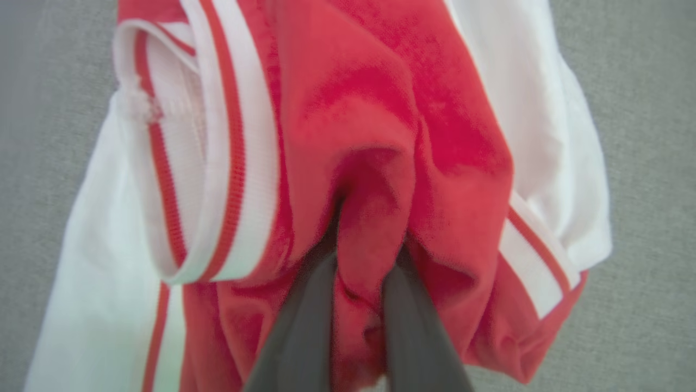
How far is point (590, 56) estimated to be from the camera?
4.43 inches

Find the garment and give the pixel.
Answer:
(353, 109)
